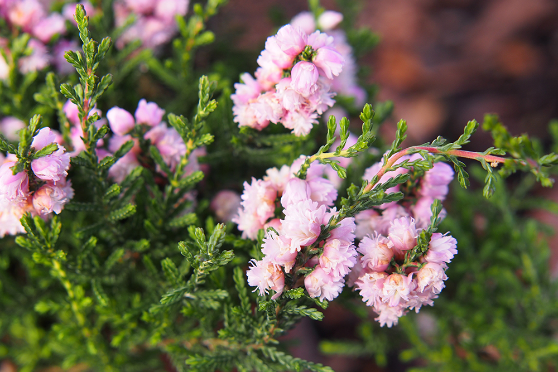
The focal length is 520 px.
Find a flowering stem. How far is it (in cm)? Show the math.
Position in the image: (435, 151)
Endpoints: (363, 189), (505, 158)
Apparent size = √((505 - 363)² + (189 - 158)²) = 145 px
True size ≈ 2.4 cm
Depth = focal length × true size / apparent size = 520 × 2.4 / 145 = 8.6 cm
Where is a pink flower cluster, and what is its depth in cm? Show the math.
Position in the image: (296, 230)
Endpoints: (269, 169), (328, 299)
Apparent size = √((328 - 269)² + (299 - 169)²) = 143 px
True size ≈ 2.4 cm
Depth = focal length × true size / apparent size = 520 × 2.4 / 143 = 8.7 cm
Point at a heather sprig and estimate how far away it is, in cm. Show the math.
Position in the image: (88, 81)
Endpoints: (80, 4), (94, 159)
Apparent size = √((94 - 80)² + (159 - 4)²) = 156 px
True size ≈ 2.8 cm
Depth = focal length × true size / apparent size = 520 × 2.8 / 156 = 9.3 cm
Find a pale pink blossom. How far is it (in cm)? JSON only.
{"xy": [303, 223], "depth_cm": 8.4}
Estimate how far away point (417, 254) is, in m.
0.086
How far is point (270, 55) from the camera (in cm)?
9.6
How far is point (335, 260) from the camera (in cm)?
8.4
